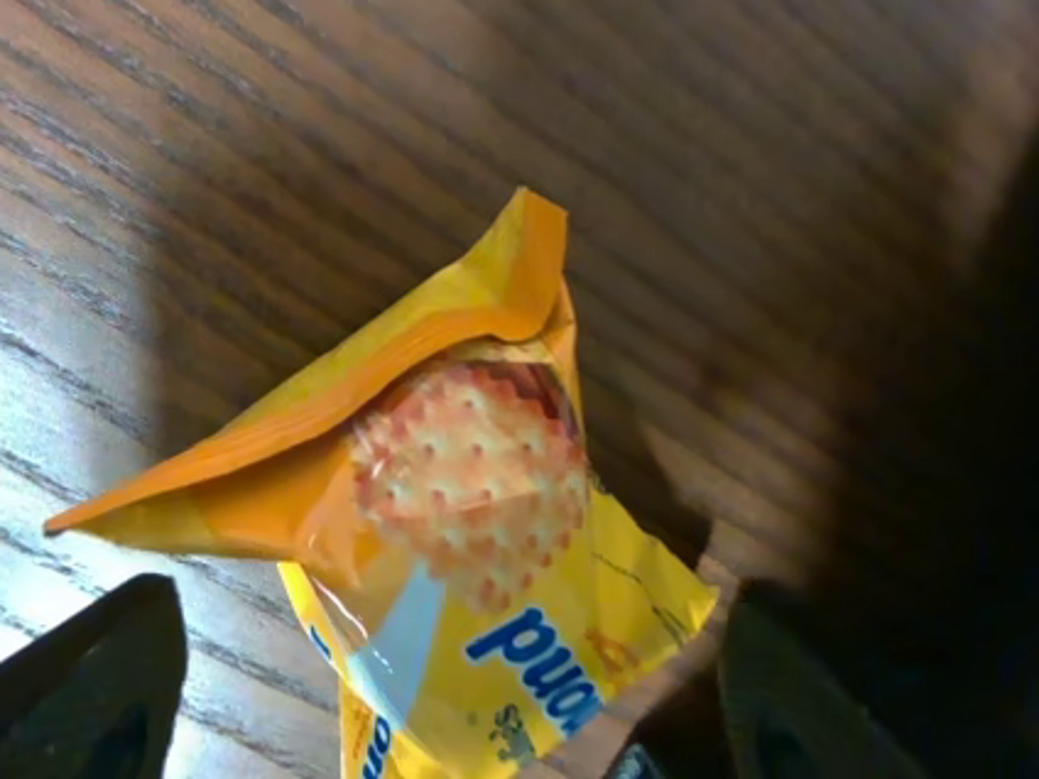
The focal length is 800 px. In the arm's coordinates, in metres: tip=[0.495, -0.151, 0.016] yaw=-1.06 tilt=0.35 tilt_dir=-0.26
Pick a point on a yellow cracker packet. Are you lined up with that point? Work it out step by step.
Yellow cracker packet: at (493, 598)
Going straight down, the gripper lands at: (439, 620)
Offset right in the image ≈ 0.002 m
Offset up in the image ≈ 0.010 m
Image right, in the arm's axes = (cos(yaw), sin(yaw)) = (cos(-1.06), sin(-1.06)) = (0.489, -0.872)
Image up, in the arm's axes = (-sin(yaw), cos(yaw)) = (0.872, 0.489)
Move = offset right * image right + offset up * image up = 0.002 * (0.489, -0.872) + 0.010 * (0.872, 0.489) = (0.010, 0.003) m
New position = tip + move = (0.495, -0.151) + (0.010, 0.003) = (0.505, -0.148) m
Distance to move = sqrt(0.010^2 + 0.003^2) = 0.010 m
Lined up (within 0.02 m)? 0.010 < 0.02, so yes
